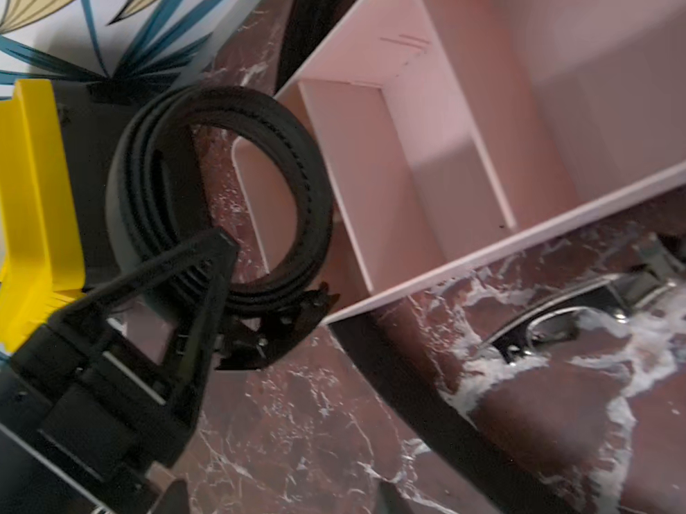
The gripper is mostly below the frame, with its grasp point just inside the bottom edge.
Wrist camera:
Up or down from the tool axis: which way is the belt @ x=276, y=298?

down

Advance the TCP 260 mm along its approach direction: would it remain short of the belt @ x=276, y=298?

no

